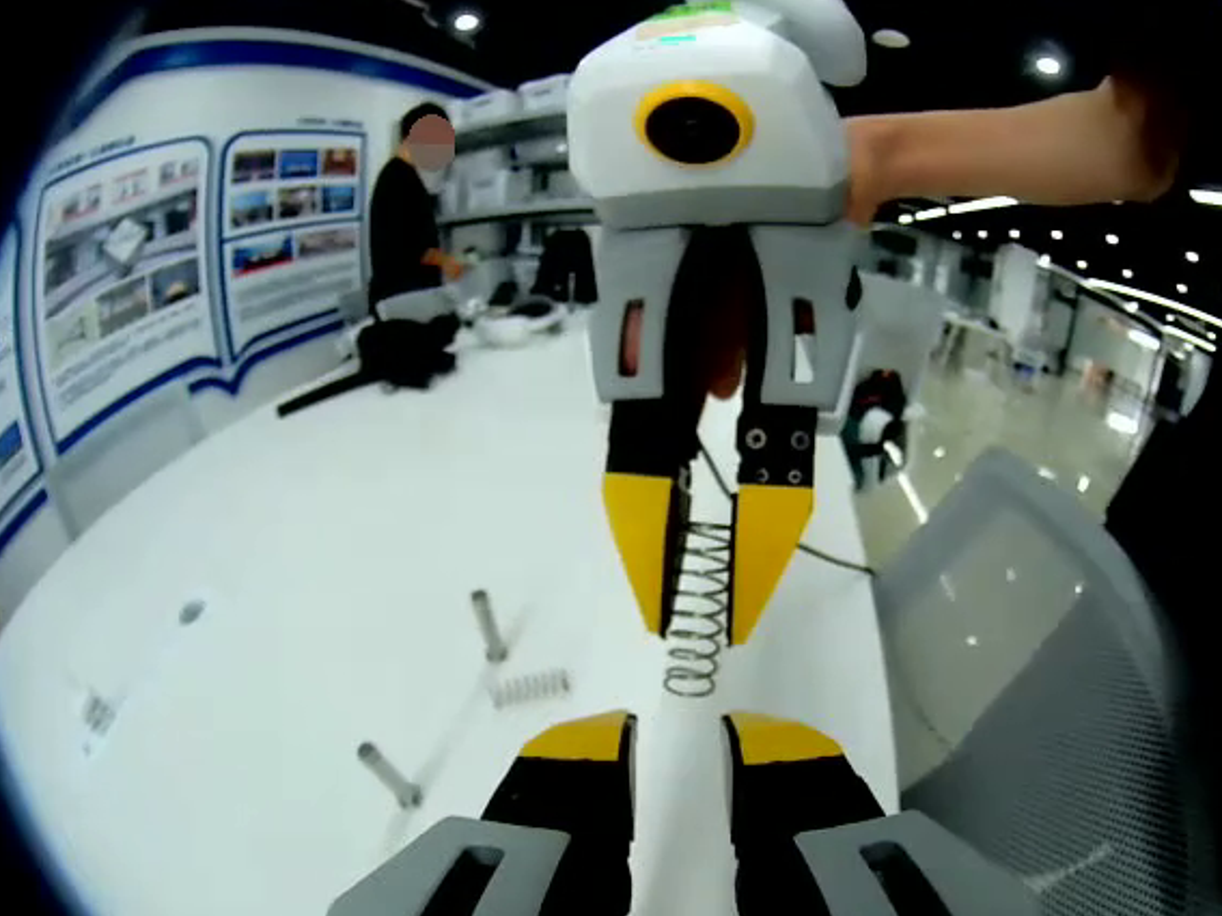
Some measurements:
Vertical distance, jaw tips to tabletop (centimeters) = 13.6
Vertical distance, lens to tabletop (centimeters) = 24.7
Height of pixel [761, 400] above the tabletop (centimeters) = 20.7
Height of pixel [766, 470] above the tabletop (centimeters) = 19.1
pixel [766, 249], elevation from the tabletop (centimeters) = 24.8
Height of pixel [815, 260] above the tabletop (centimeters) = 24.7
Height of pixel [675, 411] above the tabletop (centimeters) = 20.0
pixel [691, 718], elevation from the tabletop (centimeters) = 0.0
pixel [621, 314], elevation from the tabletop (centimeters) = 22.5
